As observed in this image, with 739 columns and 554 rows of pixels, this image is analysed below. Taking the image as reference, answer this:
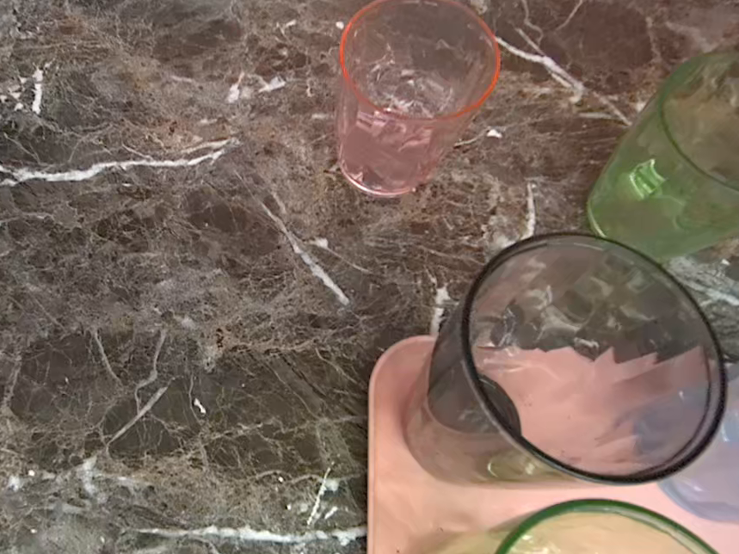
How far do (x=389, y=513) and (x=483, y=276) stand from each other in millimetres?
155

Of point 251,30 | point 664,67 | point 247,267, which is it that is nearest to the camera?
point 247,267

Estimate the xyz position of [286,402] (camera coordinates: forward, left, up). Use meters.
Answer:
(0.340, 0.051, -0.069)

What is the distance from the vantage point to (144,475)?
306 mm

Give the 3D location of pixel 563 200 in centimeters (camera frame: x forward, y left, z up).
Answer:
(42.8, -11.6, 4.6)

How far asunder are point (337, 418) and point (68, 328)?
0.566ft

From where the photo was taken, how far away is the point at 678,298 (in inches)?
9.46

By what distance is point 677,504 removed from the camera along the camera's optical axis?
14.03 inches

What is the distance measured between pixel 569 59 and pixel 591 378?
27.0 centimetres

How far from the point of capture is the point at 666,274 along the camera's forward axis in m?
0.24

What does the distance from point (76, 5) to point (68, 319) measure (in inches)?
9.95

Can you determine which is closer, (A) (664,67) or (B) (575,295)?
(B) (575,295)

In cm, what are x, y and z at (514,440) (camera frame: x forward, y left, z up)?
(20.9, -4.3, -5.0)

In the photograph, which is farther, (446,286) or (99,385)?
(446,286)

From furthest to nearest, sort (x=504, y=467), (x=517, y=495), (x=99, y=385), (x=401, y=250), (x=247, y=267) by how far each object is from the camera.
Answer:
1. (x=401, y=250)
2. (x=247, y=267)
3. (x=517, y=495)
4. (x=99, y=385)
5. (x=504, y=467)

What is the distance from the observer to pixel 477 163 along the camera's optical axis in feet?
1.41

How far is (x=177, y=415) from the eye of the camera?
0.32 meters

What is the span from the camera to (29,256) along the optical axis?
0.34 meters

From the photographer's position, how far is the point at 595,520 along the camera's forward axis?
0.704ft

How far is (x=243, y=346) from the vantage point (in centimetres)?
34.7

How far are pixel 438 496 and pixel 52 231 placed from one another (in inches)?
11.05

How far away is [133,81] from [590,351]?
33.4cm

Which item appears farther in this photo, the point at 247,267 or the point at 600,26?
the point at 600,26
